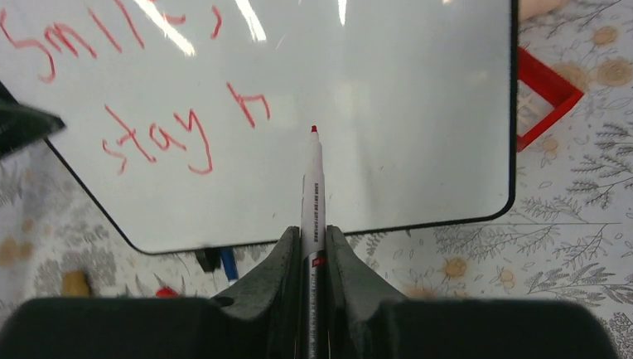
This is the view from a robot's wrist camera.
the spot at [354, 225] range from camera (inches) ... 15
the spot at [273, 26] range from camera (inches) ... 11
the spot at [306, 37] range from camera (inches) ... 11
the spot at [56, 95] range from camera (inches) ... 12
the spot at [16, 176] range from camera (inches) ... 23
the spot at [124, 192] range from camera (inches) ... 15
